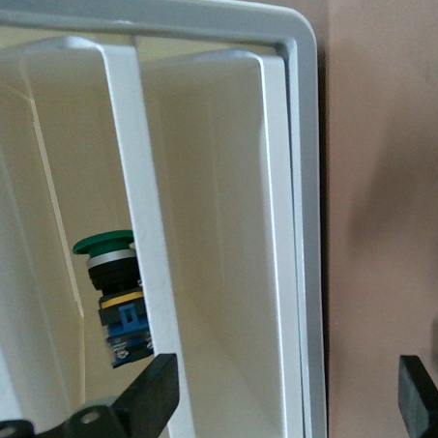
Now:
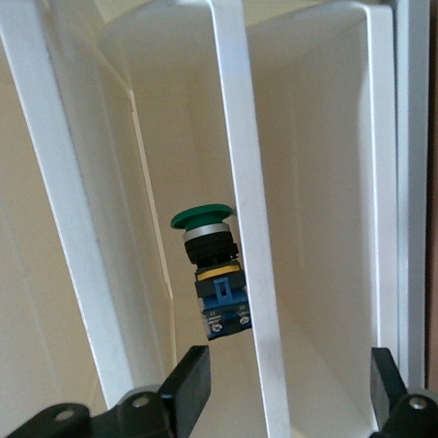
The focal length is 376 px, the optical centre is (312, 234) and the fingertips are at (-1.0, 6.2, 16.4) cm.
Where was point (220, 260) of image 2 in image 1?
[127, 286]
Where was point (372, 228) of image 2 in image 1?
[273, 263]
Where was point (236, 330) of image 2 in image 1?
[142, 355]
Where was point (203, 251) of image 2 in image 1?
[108, 278]
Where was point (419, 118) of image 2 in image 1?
[311, 161]
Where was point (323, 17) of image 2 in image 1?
[221, 61]
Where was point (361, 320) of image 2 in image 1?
[268, 339]
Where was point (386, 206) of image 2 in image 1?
[284, 243]
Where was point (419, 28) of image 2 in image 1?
[307, 83]
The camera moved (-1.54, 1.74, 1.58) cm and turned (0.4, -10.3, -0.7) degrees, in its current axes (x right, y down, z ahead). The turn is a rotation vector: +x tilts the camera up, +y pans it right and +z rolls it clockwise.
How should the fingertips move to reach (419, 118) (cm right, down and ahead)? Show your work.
Same point in image 1: (311, 161)
Lens distortion: small
Corrected for the turn = (311, 161) rotated by (-0.4, 10.3, 0.7) degrees = (380, 163)
Disparity in y = 163 - 118 = 45 px
Pixels from centre = 163 - 234 = -71 px
Depth = (focal length * move down - pixels from centre * move ahead) / disparity = (376 * 1.74 - (-71) * 1.58) / 45 = (654.24 - (-112.18)) / 45 = 766.42 / 45 = 17.0 cm
Right of the camera = (x - centre x) * depth / focal length = (419 - 312) * 17.0 / 376 = 4.8 cm
Down from the camera = (y - centre y) * depth / focal length = (118 - 234) * 17.0 / 376 = -5.2 cm
Offset = (right, down, depth) - fingertips = (4.8, -5.2, 17.0) - (-1.0, 6.2, 16.4) = (5.8, -11.4, 0.6) cm
Between the fingers? no
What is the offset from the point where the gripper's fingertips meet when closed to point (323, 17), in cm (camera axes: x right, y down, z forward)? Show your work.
Same point in image 1: (221, 61)
Lens distortion: small
Corrected for the turn = (221, 61) rotated by (-0.4, 10.3, 0.7) degrees = (292, 68)
Disparity in y = 68 - 17 = 51 px
Pixels from centre = 68 - 234 = -166 px
Depth = (focal length * move down - pixels from centre * move ahead) / disparity = (376 * 1.74 - (-166) * 1.58) / 51 = (654.24 - (-262.28)) / 51 = 916.52 / 51 = 18.0 cm
Right of the camera = (x - centre x) * depth / focal length = (323 - 312) * 18.0 / 376 = 0.5 cm
Down from the camera = (y - centre y) * depth / focal length = (17 - 234) * 18.0 / 376 = -10.4 cm
Offset = (right, down, depth) - fingertips = (0.5, -10.4, 18.0) - (-1.0, 6.2, 16.4) = (1.5, -16.6, 1.6) cm
Between the fingers? no
